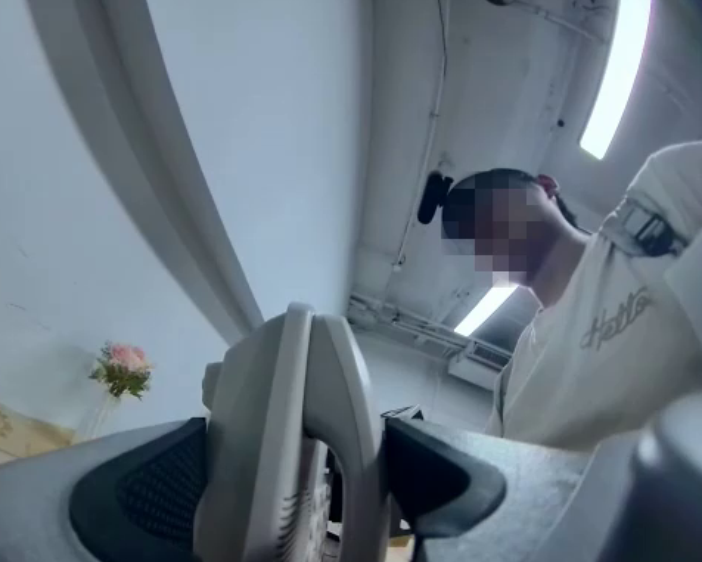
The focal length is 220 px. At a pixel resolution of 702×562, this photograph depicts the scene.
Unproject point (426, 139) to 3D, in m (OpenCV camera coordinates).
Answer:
(0.607, -1.085, 1.612)

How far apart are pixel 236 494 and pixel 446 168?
7.637 feet

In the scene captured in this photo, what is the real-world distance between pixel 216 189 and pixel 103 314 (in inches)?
17.93

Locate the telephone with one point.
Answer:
[288, 484]

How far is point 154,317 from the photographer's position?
528mm

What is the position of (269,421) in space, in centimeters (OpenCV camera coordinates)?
(-2.6, 4.7, 6.2)

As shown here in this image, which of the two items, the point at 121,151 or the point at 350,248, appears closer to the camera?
the point at 121,151

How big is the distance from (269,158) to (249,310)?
25.16 inches

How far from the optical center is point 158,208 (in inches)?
18.81

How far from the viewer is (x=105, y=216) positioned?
1.092 feet

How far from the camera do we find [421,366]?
3458 mm

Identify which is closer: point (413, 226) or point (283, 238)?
point (283, 238)

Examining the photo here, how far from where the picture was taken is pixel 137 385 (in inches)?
13.30

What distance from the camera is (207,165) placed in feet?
1.46

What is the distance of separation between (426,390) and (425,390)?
26mm

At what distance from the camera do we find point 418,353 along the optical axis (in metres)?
3.61

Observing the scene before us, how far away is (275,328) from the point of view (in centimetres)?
8.5

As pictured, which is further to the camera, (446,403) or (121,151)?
(446,403)
